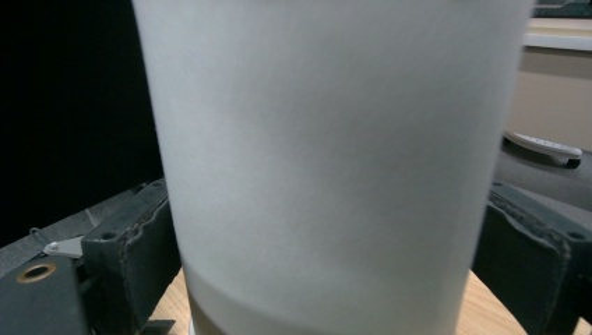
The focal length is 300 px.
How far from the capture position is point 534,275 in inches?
2.63

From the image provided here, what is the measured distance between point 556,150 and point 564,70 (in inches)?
27.61

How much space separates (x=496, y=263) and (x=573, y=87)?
143.5cm

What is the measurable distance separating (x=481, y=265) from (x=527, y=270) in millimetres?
14

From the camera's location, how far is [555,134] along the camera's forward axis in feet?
3.929

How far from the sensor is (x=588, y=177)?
1.495 m

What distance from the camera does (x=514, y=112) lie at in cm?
126.7

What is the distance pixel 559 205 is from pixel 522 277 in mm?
1713

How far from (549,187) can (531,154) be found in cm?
32.5

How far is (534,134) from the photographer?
4.099ft

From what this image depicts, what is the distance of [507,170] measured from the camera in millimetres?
1601

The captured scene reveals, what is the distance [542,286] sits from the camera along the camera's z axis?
65 millimetres

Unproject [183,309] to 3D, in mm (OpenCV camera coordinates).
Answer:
(-143, 182, 387)

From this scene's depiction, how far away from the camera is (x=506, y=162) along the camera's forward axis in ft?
5.467

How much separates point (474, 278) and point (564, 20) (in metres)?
1.345

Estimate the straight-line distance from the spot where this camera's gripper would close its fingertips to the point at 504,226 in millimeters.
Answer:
58

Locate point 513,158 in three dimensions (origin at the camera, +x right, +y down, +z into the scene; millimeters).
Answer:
(1224, -49, 1694)

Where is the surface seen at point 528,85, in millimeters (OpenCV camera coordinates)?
(922, -322, 1191)

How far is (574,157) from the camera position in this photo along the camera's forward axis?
1.569 metres

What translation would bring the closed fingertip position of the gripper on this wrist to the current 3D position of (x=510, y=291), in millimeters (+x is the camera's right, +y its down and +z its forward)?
(44, 24, -39)
